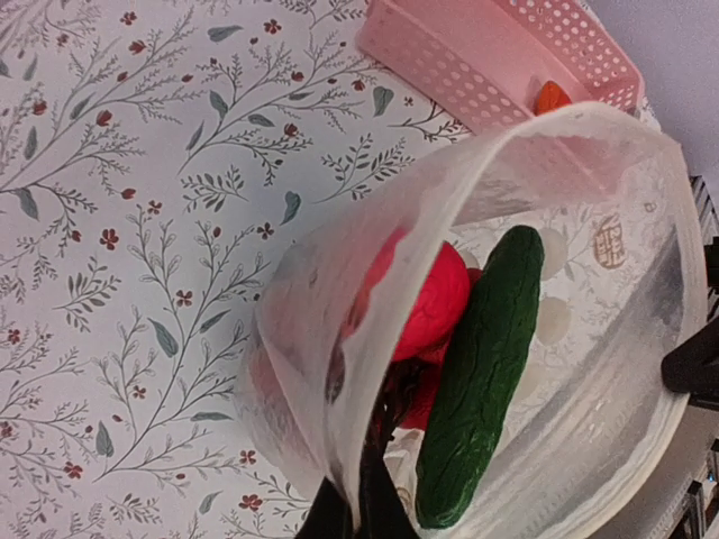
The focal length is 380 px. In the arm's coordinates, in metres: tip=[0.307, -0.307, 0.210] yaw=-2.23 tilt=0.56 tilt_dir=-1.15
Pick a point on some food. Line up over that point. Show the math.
Food: at (485, 362)
Where the gripper would land: (283, 342)
Error right in the image ≈ 0.069 m
Error up in the image ≈ 0.013 m (as if seen from straight overhead; perspective puts the point's pixel below the landing spot)
Image right, in the arm's axes = (cos(yaw), sin(yaw)) = (cos(-2.23), sin(-2.23)) = (-0.612, -0.790)
Image up, in the arm's axes = (-sin(yaw), cos(yaw)) = (0.790, -0.612)
Move = error right × image right + error up × image up = 0.069 × (-0.612, -0.790) + 0.013 × (0.790, -0.612) = (-0.032, -0.062) m
Goal = tip + move = (0.307, -0.307) + (-0.032, -0.062) = (0.275, -0.369) m
Length of the move = √((-0.032)² + (-0.062)²) = 0.070 m
Lined up before the move (within 0.02 m)? 0.070 ≥ 0.02, so no
